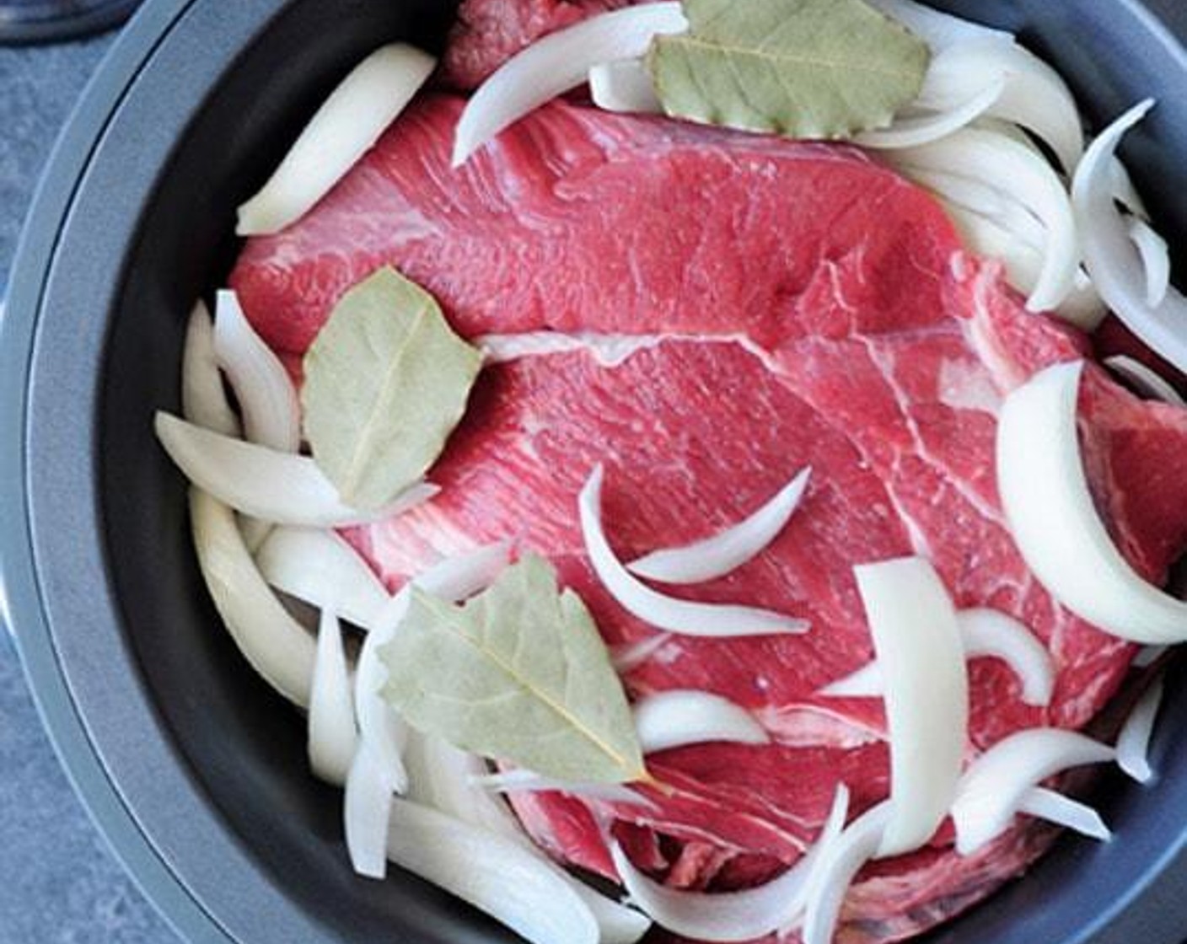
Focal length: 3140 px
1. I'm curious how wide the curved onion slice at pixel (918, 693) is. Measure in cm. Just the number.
1.8
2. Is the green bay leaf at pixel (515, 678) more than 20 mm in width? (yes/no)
Yes.
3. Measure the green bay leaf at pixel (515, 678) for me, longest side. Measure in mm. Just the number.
58
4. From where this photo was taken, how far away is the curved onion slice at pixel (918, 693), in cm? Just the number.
67.0
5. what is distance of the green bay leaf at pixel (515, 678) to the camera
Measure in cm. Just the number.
66.4
